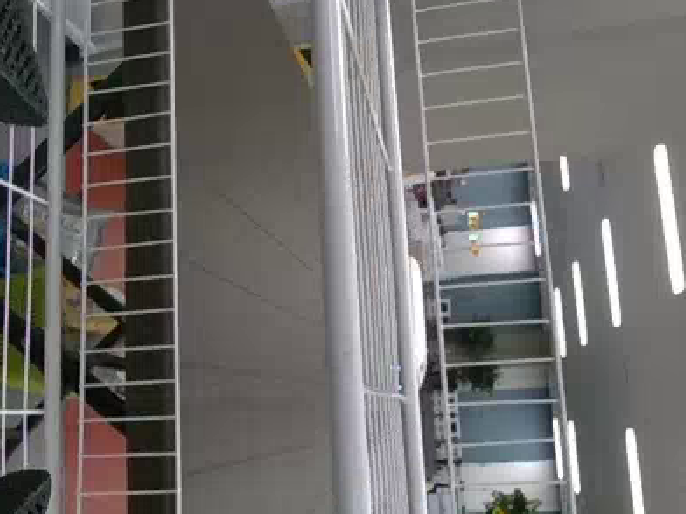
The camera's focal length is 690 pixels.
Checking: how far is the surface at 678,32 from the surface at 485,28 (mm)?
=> Estimated: 426 millimetres.
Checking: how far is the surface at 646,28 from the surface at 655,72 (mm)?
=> Estimated: 208 millimetres.
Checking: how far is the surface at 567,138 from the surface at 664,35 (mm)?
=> Estimated: 500 millimetres.
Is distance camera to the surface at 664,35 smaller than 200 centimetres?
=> yes
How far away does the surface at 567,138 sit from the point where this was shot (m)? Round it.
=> Approximately 2.06 metres.
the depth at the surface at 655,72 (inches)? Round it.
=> Approximately 68 inches.
